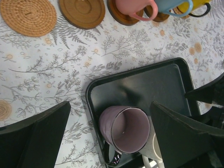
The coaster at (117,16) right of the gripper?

yes

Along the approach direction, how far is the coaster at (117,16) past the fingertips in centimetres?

28.3 centimeters

